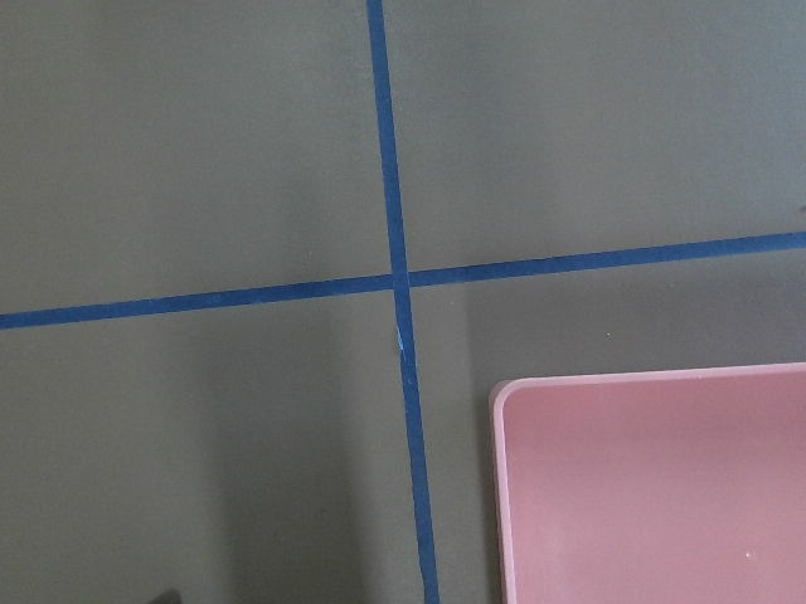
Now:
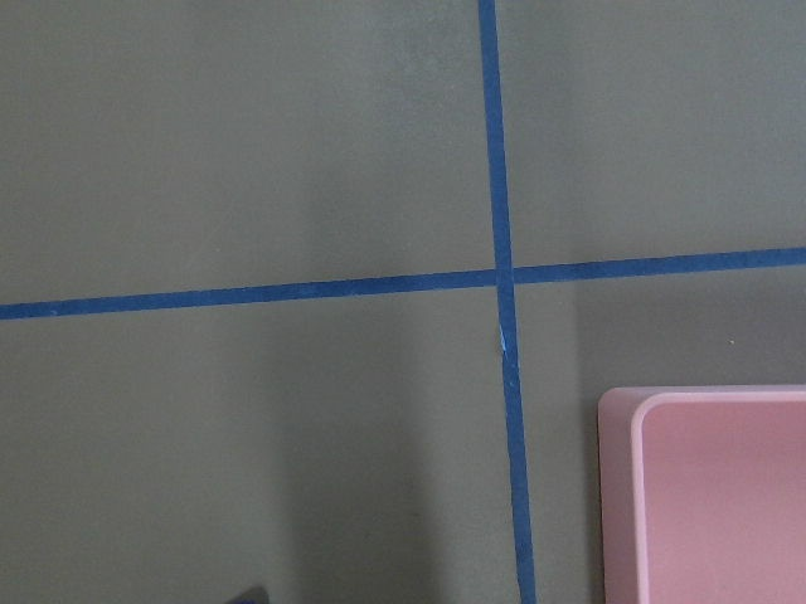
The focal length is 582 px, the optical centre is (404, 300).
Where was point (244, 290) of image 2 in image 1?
[152, 300]
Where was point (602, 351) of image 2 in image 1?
[492, 348]
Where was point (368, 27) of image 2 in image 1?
[266, 48]
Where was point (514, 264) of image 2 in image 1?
[409, 269]
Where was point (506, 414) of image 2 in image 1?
[406, 411]
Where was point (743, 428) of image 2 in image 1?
[621, 414]
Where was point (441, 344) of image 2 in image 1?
[342, 346]
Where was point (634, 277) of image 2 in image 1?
[518, 278]
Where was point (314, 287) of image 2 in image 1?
[219, 296]
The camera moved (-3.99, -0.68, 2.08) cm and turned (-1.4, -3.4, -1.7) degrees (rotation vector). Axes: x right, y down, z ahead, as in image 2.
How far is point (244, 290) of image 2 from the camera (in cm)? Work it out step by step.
In image 1: (152, 300)
Lens distortion: small
With the camera's turn undone = (152, 300) rotated by (1.4, 3.4, 1.7) degrees = (192, 279)
Parallax in x = 192 − 244 = -52 px
Pixels from centre = 192 − 404 = -212 px
Depth = (focal length × move right − pixels from centre × move ahead) / parallax = (582 × (-3.99) − (-212) × 2.08) / (-52) = (-2322.18 − (-440.96)) / (-52) = -1881.22 / (-52) = 36.2 cm
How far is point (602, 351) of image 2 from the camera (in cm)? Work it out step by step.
In image 1: (492, 348)
Lens distortion: small
With the camera's turn undone = (492, 348) rotated by (1.4, 3.4, 1.7) degrees = (526, 337)
Parallax in x = 526 − 602 = -76 px
Pixels from centre = 526 − 404 = 122 px
Depth = (focal length × move right − pixels from centre × move ahead) / parallax = (582 × (-3.99) − 122 × 2.08) / (-76) = (-2322.18 − 253.76) / (-76) = -2575.94 / (-76) = 33.9 cm
